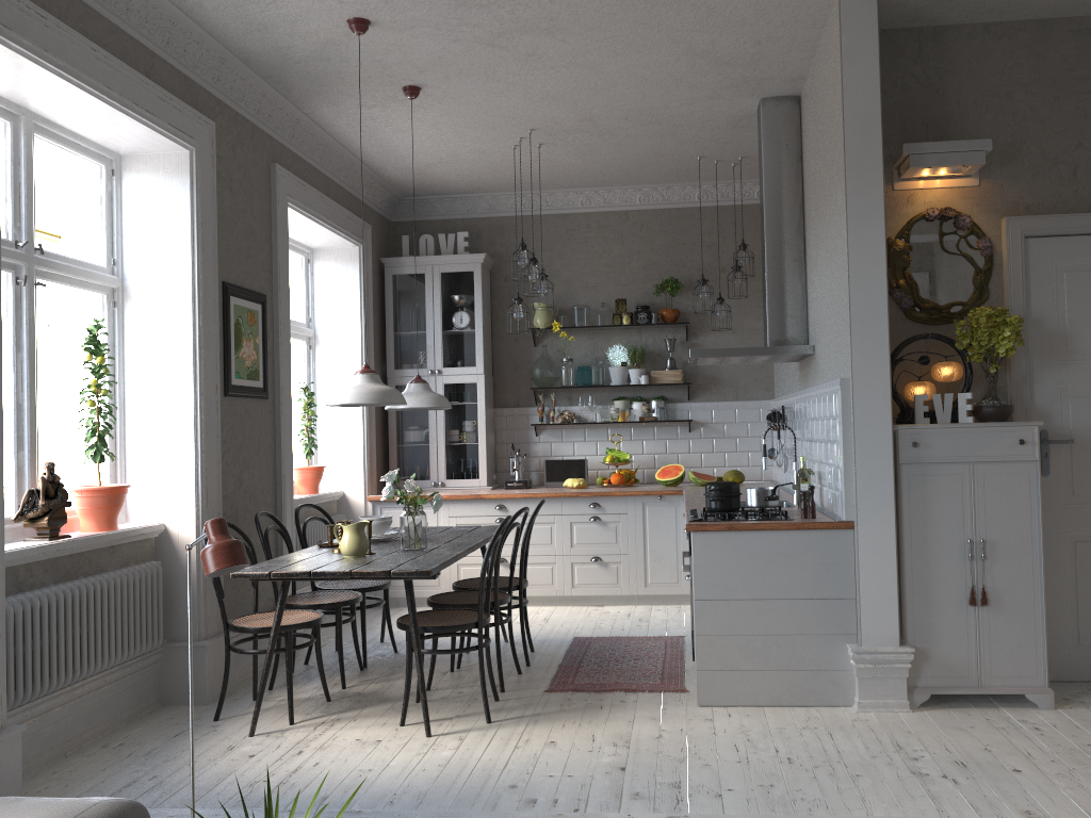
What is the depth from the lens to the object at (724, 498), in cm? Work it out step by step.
Edges: (704, 496), (740, 496)
Actual size across the line of sight: about 17.5 cm
Size in pixels = 740 - 704 = 36 px
Focal length: about 940 px
Distance = focal length * actual size / size in pixels = 940 * 17.5 / 36 = 456.9 cm
